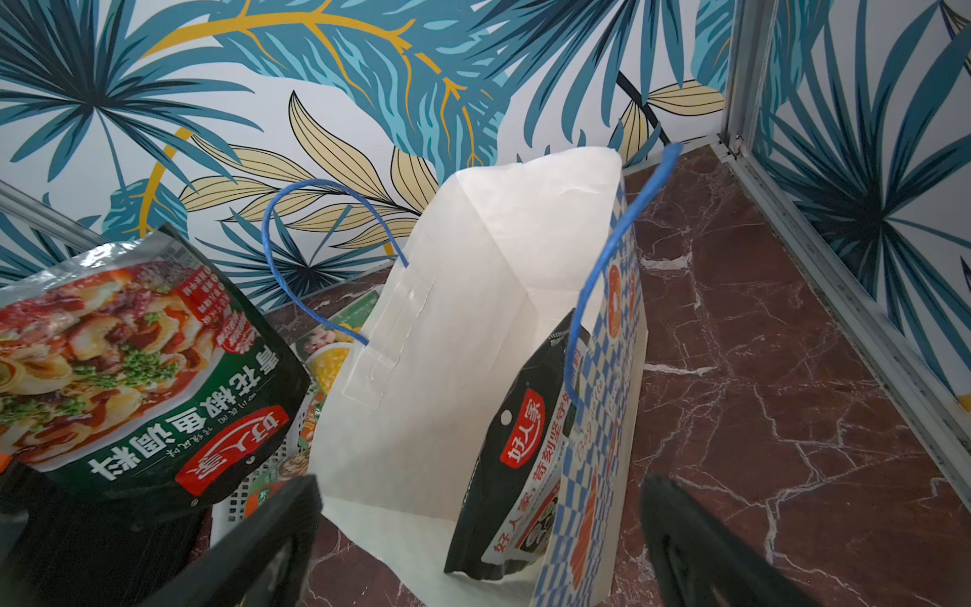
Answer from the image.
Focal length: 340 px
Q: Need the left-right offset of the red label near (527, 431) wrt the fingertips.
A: right: 0.031 m
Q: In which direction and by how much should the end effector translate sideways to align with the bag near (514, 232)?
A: right: 0.037 m
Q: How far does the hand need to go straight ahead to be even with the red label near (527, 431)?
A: ~0.098 m
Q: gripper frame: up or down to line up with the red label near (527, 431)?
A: down
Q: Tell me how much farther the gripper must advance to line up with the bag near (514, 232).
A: ~0.301 m
